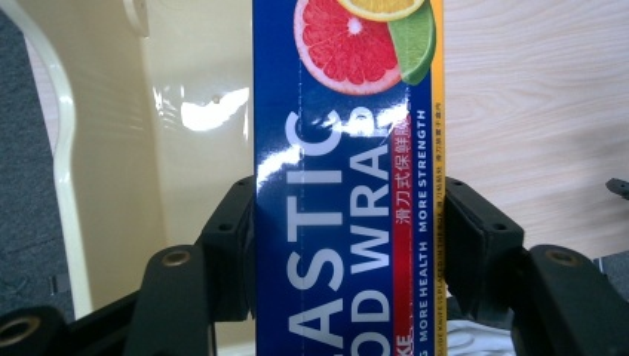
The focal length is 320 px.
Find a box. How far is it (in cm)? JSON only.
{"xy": [347, 57], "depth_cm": 8.3}
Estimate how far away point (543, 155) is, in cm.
43.9
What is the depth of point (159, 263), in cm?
6.6
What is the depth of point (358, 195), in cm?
8.2
